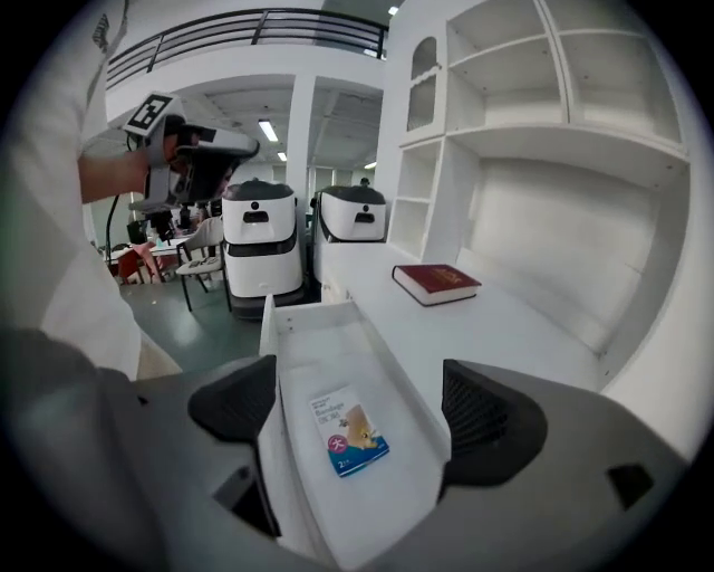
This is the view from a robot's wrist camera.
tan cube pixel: not in view
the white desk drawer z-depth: 16.7 inches
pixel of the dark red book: <435, 283>
